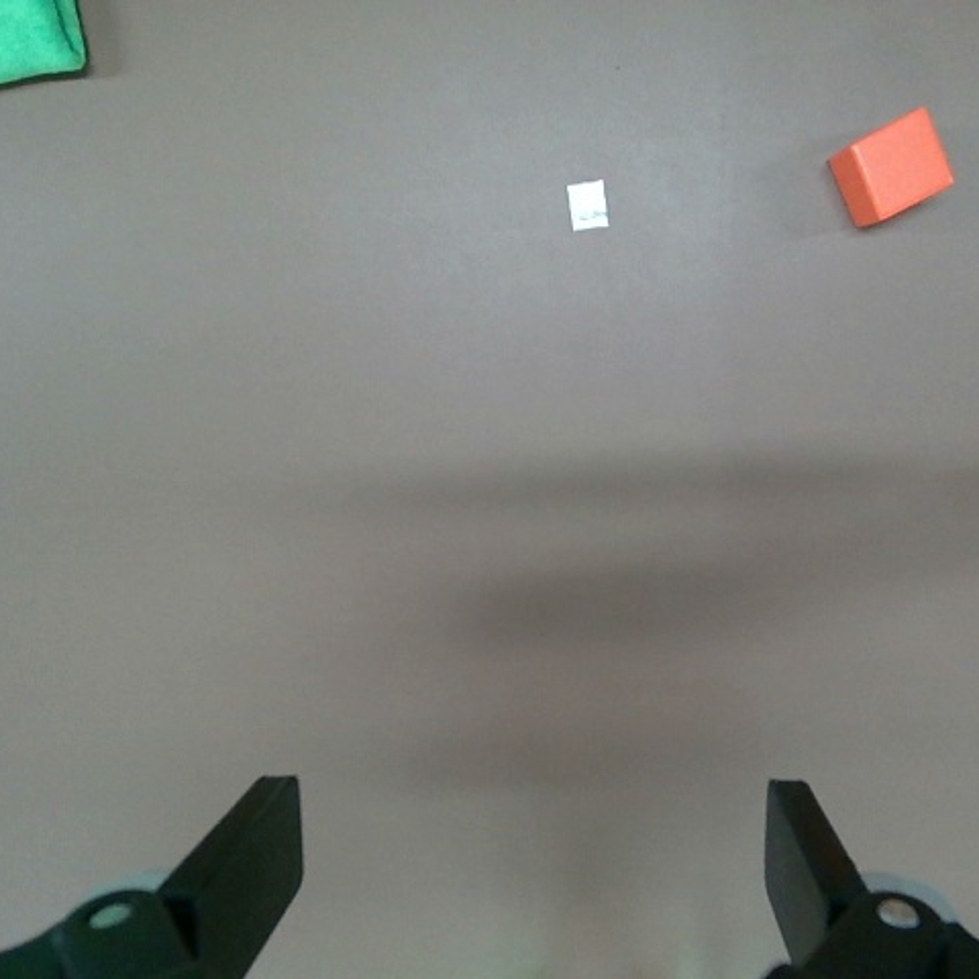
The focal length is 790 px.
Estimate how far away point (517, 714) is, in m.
0.613
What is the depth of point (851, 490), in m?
0.568
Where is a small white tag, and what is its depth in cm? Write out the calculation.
Pixel: (584, 207)
Edges: (584, 181), (591, 230)
Apparent span = sqrt((591 - 584)**2 + (230 - 181)**2) = 49 px
Physical span ~ 3.2 cm
Depth = focal length * physical span / apparent span = 790 * 3.2 / 49 = 51.6 cm
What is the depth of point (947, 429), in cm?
55.7
